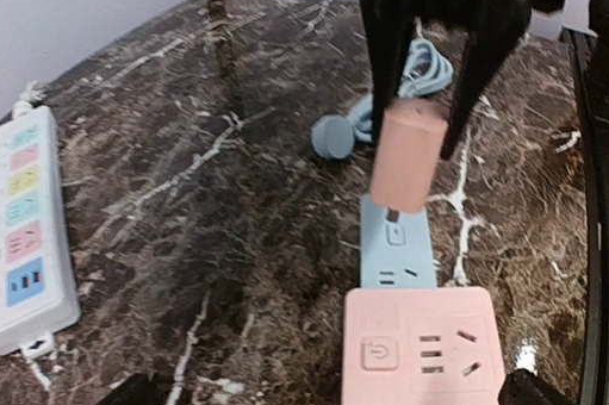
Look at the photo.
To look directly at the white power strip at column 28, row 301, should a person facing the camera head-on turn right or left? right
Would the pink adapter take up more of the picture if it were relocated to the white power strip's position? no
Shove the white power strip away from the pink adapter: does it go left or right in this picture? left
